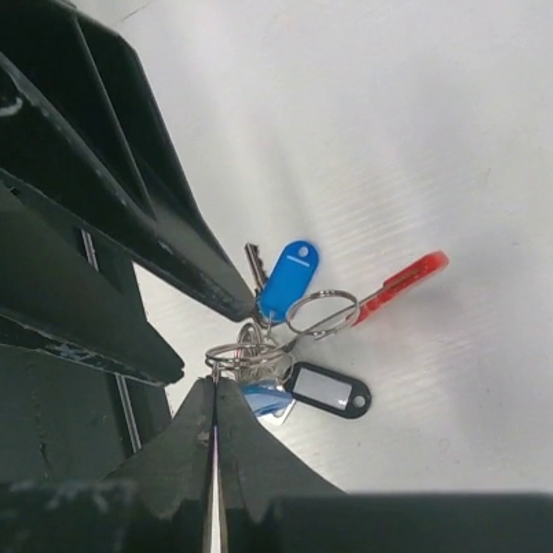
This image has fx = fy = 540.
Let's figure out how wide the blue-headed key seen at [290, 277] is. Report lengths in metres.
0.022

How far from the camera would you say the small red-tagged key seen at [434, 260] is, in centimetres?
27.4

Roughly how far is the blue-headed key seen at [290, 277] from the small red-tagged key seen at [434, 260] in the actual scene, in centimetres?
7.6

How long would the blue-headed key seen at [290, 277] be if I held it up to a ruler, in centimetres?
4.8

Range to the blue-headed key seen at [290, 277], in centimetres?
30.5

